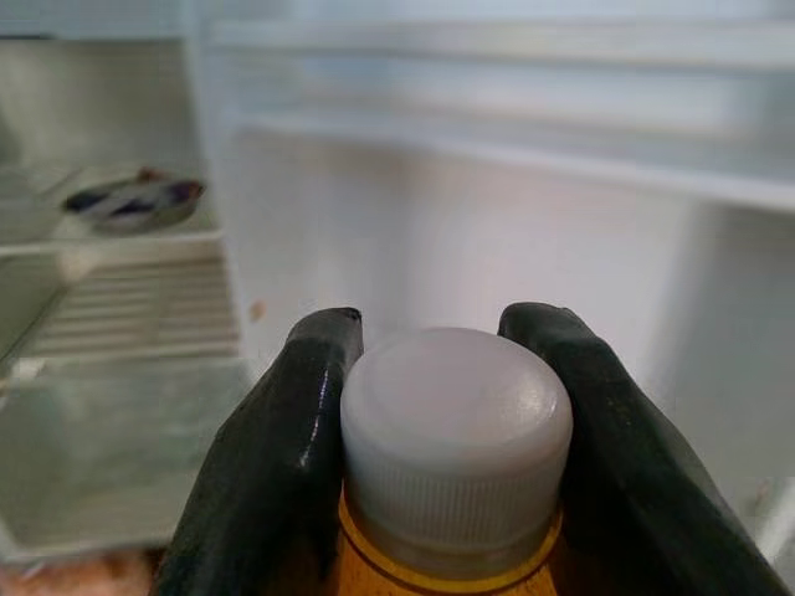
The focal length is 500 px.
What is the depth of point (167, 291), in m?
0.782
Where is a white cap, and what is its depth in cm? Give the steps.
Position in the image: (456, 416)
Edge pixels: (347, 453), (567, 453)
Size in the image = 567 − 347 = 220 px
Real size ≈ 2.6 cm
Distance from the camera = focal length × real size / size in the image = 500 × 2.6 / 220 = 5.9 cm
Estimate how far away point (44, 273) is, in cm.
80.3
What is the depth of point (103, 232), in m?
0.563
